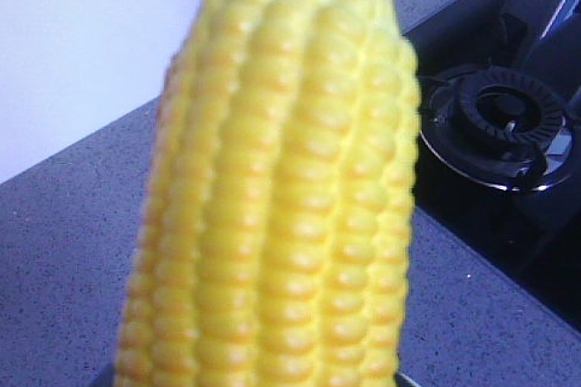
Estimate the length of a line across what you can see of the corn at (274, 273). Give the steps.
Actual span ≈ 4.2 cm
Edges: (134, 258), (405, 288)
Apparent span = √((405 − 134)² + (288 − 258)²) = 273 px
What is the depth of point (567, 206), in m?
0.594
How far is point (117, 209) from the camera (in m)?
0.567
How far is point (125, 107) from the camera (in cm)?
63.1
